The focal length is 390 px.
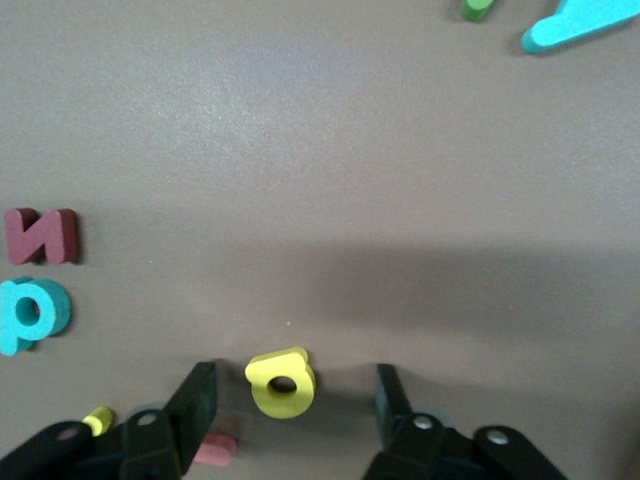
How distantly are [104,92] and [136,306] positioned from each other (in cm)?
8.5

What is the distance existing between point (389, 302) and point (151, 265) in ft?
0.312

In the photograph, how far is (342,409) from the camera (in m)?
0.155

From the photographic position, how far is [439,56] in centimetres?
13.6

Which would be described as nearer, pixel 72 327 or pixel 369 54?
pixel 369 54

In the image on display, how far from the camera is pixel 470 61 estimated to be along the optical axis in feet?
0.443

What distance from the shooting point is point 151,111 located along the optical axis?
0.147 m

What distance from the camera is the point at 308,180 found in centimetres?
14.5

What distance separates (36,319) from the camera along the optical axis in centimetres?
15.9

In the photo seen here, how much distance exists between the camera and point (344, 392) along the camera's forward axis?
0.505 feet

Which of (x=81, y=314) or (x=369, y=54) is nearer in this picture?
(x=369, y=54)

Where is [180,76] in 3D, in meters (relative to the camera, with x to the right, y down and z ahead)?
(-0.053, -0.062, 0.144)

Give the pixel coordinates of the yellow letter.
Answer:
(283, 383)

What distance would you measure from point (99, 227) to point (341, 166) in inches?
3.92

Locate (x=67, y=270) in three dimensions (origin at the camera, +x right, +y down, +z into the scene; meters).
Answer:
(-0.105, 0.012, 0.158)

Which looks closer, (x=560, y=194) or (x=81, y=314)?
(x=560, y=194)

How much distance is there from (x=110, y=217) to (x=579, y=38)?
0.604ft

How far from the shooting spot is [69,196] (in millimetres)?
154
